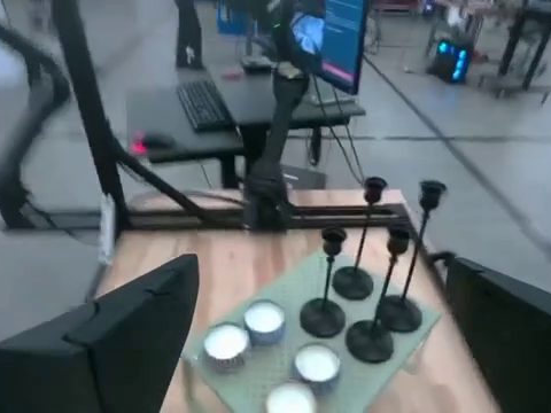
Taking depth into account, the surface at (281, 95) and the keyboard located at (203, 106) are 58.6cm apart.
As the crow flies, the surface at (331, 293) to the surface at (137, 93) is 129.4cm.
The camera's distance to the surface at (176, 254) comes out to 88.1cm.
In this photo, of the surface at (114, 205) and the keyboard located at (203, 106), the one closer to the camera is the surface at (114, 205).
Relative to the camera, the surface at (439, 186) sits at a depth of 42.3cm.
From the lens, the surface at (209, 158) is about 121.1cm away.
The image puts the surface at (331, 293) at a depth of 59.3cm.
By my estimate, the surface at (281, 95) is 91.2cm from the camera.
